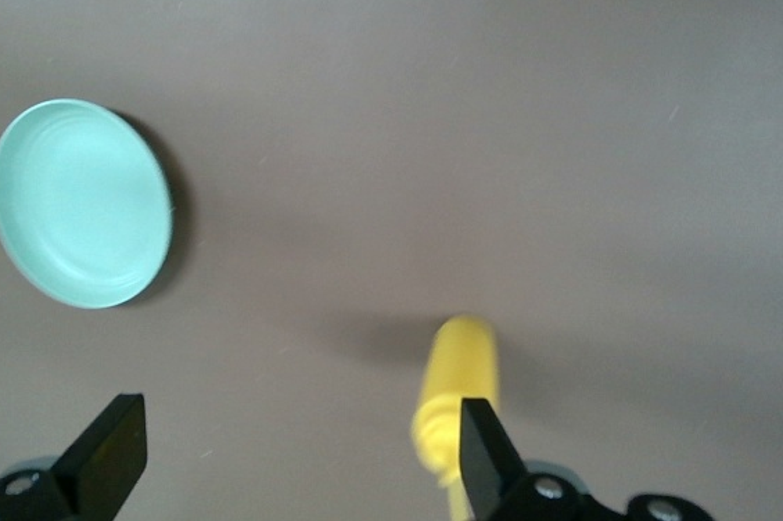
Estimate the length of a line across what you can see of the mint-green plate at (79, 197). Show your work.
Real size: about 19.7 cm
Edge pixels: (46, 101), (114, 304)
Size in pixels = sqrt((114 - 46)^2 + (304 - 101)^2) = 214 px
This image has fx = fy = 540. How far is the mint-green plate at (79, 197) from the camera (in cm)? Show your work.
Distance from the camera = focal length * real size / size in pixels = 540 * 19.7 / 214 = 49.7 cm
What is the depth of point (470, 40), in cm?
40.0
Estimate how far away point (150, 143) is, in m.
0.49
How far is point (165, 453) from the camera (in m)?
0.56
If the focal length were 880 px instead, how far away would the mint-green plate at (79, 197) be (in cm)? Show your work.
Distance from the camera = focal length * real size / size in pixels = 880 * 19.7 / 214 = 81.0 cm
